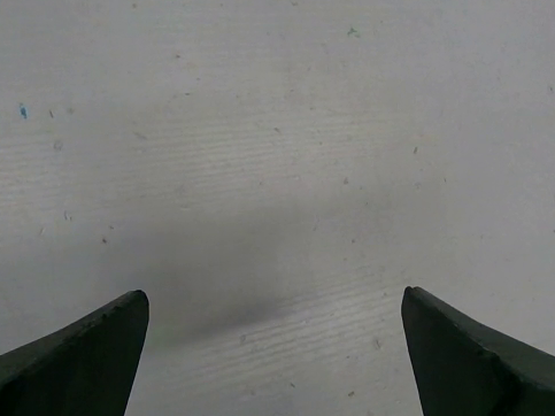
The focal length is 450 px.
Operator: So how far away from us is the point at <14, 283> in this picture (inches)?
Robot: 7.6 in
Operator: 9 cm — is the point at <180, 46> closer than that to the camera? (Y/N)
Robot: N
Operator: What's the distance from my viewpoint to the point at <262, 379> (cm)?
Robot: 21.8 cm
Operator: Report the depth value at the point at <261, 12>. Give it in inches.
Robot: 8.6 in
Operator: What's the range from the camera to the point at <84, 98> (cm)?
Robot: 20.0 cm
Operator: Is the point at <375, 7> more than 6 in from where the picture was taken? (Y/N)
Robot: Y
